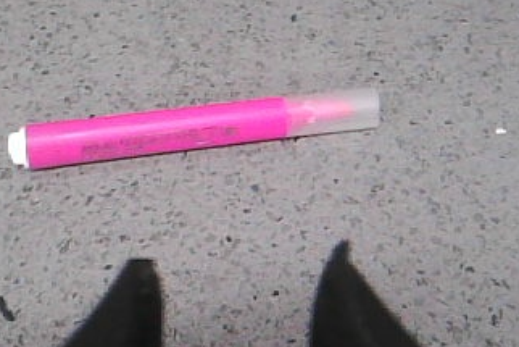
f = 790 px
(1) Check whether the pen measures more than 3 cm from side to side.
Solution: no
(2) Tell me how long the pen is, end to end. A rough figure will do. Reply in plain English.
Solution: Measured along its longest side, the pen is about 13 cm.
